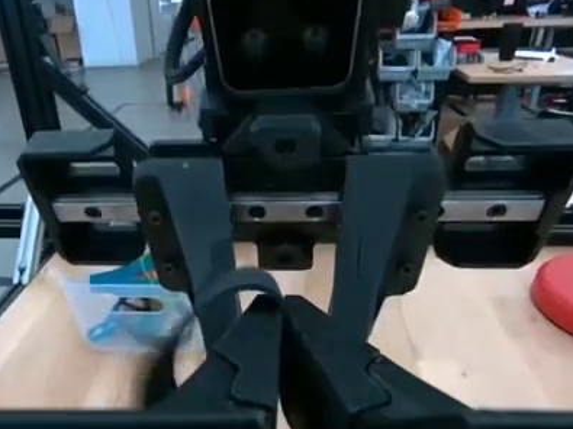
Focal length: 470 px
**Is pixel (76, 164) less than 0.067m from the camera?**
no

**Is pixel (52, 158) less than 0.11m from the camera?**
no

**Is pixel (264, 16) less than 0.069m from the camera?**
no

**Is pixel (97, 32) less than 9m from the camera?**
yes

**Is pixel (110, 67) less than 9.7m from the camera?**
yes

**Is pixel (212, 136) less than 0.073m from the camera?**
no

